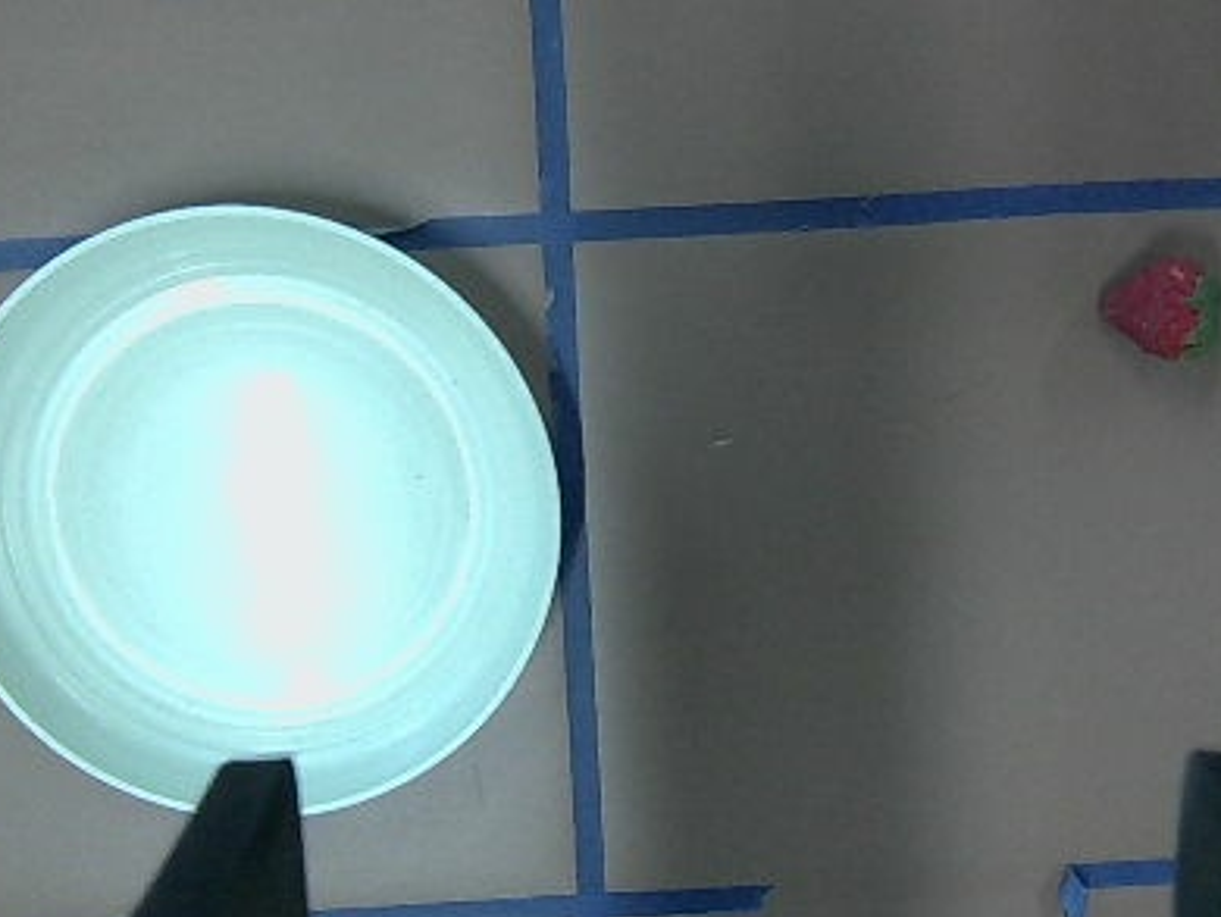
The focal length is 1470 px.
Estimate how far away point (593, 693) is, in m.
0.500
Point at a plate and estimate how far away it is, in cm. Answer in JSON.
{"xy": [242, 492], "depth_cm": 47.8}
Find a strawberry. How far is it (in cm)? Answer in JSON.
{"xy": [1159, 308], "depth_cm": 45.3}
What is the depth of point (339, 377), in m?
0.471
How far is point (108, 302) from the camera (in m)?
0.458
